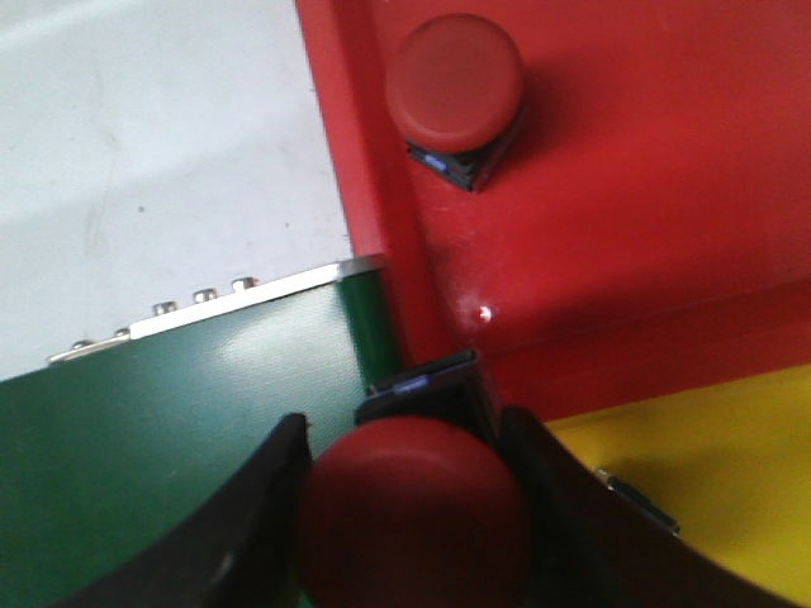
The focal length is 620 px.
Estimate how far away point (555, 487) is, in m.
0.09
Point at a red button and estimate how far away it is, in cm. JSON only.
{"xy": [454, 76], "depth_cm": 17.3}
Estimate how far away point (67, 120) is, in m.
0.28
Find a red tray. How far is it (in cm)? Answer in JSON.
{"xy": [626, 262], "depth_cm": 23.6}
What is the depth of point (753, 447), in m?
0.23
